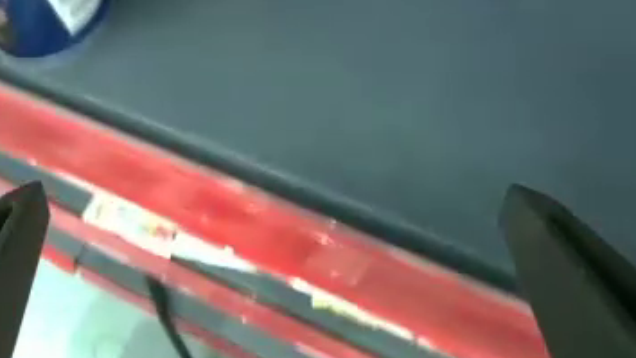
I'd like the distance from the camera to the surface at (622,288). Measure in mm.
100 mm
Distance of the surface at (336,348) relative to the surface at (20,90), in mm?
440 mm
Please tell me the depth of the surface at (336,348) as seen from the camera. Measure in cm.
60.8 cm
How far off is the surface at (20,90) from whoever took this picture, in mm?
258 mm
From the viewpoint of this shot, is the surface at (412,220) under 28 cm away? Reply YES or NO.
YES
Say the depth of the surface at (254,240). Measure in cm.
24.0 cm
